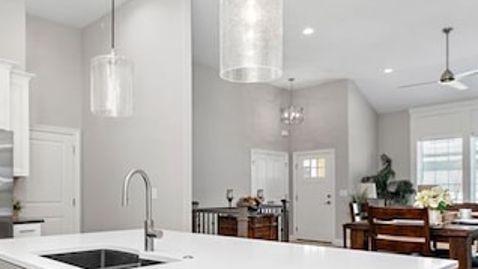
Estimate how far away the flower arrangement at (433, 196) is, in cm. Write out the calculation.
Edge pixels: (415, 199), (452, 199)
Physical span ~ 31.9 cm
Span in the image = 452 - 415 = 37 px
Focal length ~ 420 px
Depth = focal length * physical span / span in the image = 420 * 31.9 / 37 = 362.1 cm
